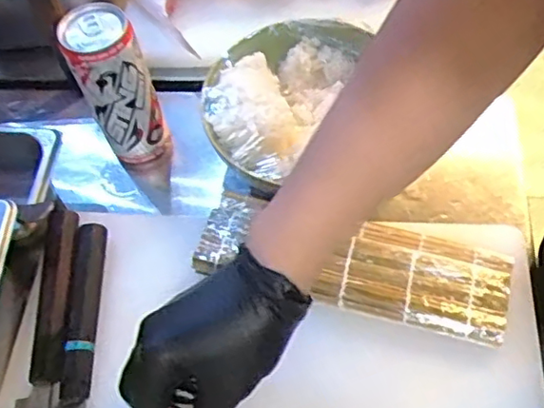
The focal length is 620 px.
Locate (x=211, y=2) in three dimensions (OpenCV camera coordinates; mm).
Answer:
(-61, -204, 633)

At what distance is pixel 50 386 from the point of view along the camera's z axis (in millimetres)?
453

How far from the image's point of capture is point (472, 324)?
44.4 centimetres

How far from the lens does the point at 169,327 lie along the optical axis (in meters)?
0.394

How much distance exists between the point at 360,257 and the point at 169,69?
0.293 metres

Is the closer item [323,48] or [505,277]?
[505,277]

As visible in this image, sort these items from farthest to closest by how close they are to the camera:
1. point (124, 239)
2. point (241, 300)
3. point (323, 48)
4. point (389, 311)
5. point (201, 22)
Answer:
point (201, 22) > point (323, 48) > point (124, 239) > point (389, 311) > point (241, 300)

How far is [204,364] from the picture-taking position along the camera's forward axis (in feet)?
1.232

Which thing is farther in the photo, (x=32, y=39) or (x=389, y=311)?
(x=32, y=39)

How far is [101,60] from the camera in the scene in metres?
0.468

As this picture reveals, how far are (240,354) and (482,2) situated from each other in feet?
0.804

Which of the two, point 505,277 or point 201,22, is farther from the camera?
point 201,22

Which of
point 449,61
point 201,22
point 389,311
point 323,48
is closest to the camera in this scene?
point 449,61

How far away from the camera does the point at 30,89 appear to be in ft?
2.110

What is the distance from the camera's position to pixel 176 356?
0.376m

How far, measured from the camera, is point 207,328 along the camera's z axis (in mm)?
381

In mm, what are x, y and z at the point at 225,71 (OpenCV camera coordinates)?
(-39, -112, 530)

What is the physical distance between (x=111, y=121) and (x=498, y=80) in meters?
0.311

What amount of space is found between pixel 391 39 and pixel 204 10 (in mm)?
324

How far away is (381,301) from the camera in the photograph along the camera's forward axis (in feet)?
1.500

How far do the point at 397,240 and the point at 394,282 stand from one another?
0.122ft

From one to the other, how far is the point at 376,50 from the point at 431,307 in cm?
19.4

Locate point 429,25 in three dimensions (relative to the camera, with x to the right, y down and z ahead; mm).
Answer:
(87, -98, 342)
